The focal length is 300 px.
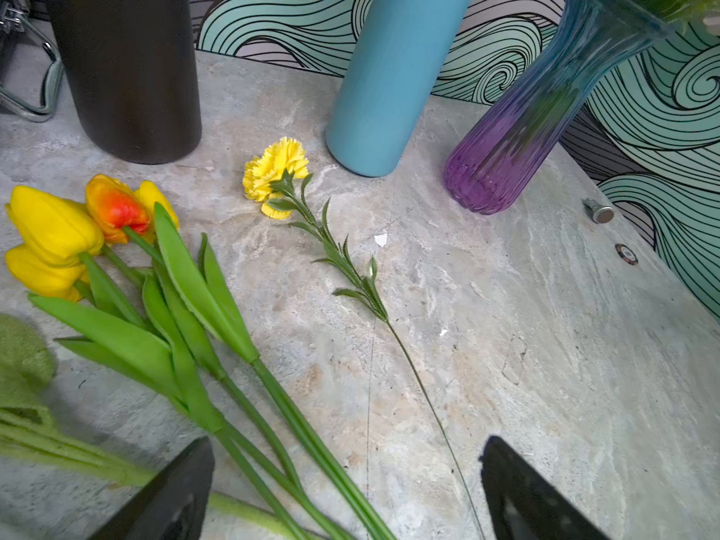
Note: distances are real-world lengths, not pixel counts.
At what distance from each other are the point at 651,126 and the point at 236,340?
2.690 ft

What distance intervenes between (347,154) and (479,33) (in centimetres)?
43.0

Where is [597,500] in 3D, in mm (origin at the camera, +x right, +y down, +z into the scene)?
(207, 189, 270)

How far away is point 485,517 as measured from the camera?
228 millimetres

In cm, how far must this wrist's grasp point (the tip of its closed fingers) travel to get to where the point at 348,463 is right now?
14.2

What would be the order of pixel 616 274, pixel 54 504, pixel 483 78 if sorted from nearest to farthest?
pixel 54 504
pixel 616 274
pixel 483 78

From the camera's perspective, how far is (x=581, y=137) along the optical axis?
710 millimetres

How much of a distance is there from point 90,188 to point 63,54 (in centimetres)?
11.3

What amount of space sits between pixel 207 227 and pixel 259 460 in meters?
0.187

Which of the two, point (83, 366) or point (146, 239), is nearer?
point (83, 366)

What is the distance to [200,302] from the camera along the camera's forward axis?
0.664 feet

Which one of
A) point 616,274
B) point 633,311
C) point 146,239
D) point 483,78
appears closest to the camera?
point 146,239

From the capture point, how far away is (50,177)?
0.799 ft

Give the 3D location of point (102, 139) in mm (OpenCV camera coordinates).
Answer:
(-227, -107, 257)

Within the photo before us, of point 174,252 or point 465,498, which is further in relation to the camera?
point 465,498

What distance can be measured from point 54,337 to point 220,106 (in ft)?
0.940

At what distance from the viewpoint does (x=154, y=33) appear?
0.214 m

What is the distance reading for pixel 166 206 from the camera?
0.235m

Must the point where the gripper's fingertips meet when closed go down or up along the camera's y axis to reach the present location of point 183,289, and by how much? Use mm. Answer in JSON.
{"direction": "up", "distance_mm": 40}

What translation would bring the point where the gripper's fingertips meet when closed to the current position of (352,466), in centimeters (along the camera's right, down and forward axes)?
(-0.2, 7.9, 11.9)

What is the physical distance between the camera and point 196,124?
0.293m

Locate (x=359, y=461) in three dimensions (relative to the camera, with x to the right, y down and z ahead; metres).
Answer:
(-0.001, 0.130, 0.217)

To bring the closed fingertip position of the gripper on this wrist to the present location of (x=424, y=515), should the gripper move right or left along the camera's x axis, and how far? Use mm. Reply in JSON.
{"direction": "right", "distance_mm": 50}

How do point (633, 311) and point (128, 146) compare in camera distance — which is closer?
point (128, 146)

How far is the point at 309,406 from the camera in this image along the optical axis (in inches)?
8.83

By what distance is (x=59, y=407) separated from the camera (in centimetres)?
17.2

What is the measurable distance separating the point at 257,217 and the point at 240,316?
10.9cm
